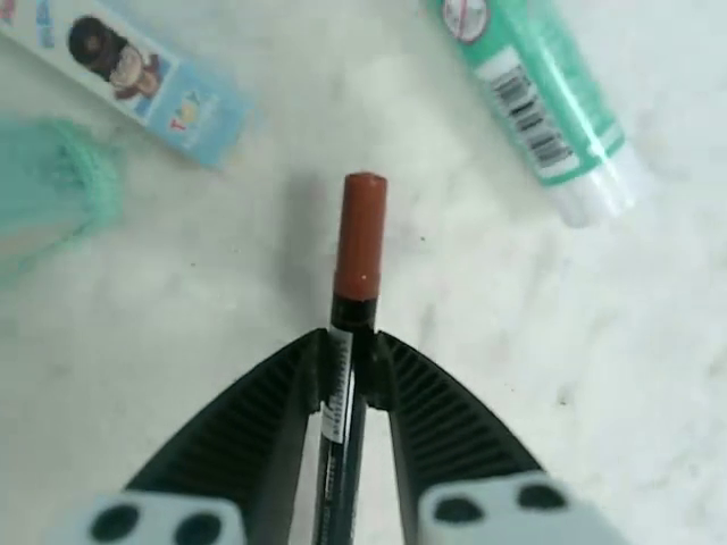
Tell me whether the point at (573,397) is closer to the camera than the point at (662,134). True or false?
false

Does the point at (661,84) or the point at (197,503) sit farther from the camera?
the point at (661,84)

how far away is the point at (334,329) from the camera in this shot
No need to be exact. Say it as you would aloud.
twelve centimetres

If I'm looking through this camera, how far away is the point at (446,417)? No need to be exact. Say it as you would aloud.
ten centimetres

